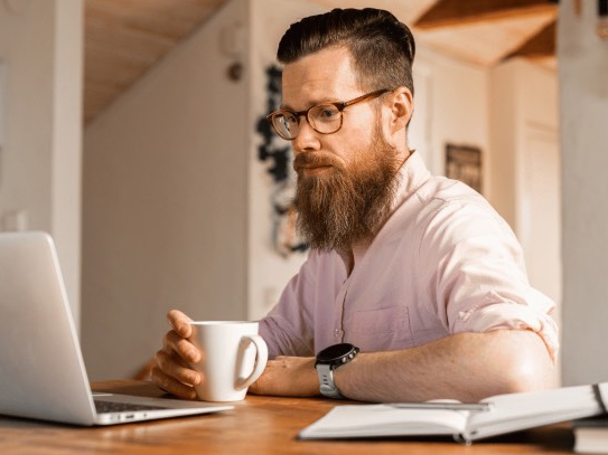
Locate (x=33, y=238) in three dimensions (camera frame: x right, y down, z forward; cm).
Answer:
(-31, 1, 115)

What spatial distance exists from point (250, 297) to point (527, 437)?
3877mm

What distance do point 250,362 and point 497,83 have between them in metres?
5.84

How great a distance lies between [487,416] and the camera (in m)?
1.07

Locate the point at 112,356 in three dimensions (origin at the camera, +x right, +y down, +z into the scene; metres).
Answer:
(-1.04, 0.70, 5.54)

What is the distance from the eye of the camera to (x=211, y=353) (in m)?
1.47

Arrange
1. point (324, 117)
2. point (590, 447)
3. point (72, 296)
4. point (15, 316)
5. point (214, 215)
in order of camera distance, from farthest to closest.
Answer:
point (214, 215)
point (72, 296)
point (324, 117)
point (15, 316)
point (590, 447)

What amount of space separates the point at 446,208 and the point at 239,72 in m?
3.44

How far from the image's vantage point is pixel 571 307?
3.94 metres

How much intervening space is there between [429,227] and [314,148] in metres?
0.29

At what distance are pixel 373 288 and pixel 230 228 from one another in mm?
3227

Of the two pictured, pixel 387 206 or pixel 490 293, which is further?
pixel 387 206

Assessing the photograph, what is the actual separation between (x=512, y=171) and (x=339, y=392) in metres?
5.53

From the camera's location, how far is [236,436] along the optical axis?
113 cm

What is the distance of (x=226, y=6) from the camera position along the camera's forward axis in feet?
16.9

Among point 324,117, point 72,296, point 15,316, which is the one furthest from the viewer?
point 72,296

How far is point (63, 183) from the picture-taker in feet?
12.5

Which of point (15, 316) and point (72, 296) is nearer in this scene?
point (15, 316)

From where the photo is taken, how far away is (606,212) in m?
3.88

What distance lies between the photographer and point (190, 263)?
5.23 meters

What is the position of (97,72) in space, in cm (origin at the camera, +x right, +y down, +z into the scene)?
(-108, -81, 529)

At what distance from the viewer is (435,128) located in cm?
631

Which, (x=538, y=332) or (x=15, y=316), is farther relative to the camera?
(x=538, y=332)
